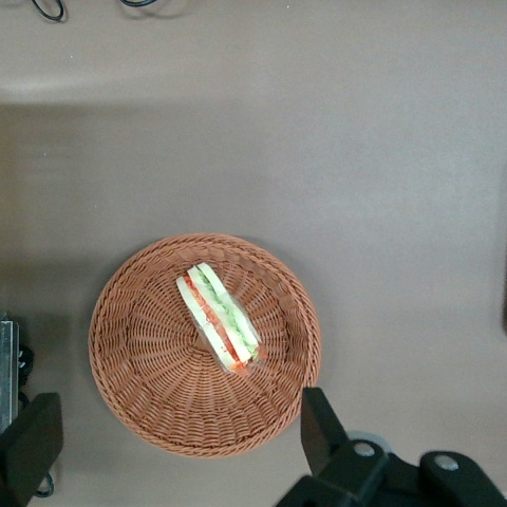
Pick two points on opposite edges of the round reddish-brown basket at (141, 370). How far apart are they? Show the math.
Physical span ≈ 29.1 cm
Edge pixels: (152, 442), (256, 247)
Apparent span = √((256 - 152)² + (442 - 247)²) = 221 px
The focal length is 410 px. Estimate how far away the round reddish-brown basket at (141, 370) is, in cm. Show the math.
Depth = focal length × physical span / apparent span = 410 × 29.1 / 221 = 54.0 cm
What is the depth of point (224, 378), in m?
0.563
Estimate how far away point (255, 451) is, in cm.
59.0
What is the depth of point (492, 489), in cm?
9.1
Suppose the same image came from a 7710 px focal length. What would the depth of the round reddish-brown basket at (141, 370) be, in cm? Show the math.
Depth = focal length × physical span / apparent span = 7710 × 29.1 / 221 = 1015.2 cm
